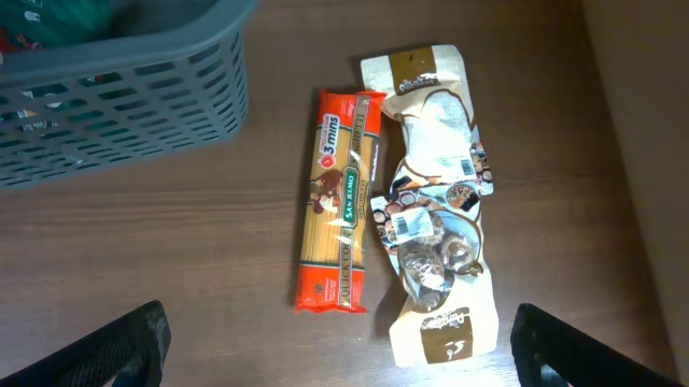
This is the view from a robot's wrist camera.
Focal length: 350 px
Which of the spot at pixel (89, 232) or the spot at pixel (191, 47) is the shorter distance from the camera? spot at pixel (191, 47)
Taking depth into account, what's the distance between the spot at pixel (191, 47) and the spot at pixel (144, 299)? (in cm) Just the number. 34.8
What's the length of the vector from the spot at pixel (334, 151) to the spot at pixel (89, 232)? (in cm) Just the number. 32.7
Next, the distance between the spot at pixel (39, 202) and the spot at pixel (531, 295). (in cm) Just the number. 66.7
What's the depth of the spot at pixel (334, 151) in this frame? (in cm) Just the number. 45.7
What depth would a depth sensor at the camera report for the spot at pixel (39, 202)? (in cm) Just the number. 43.9
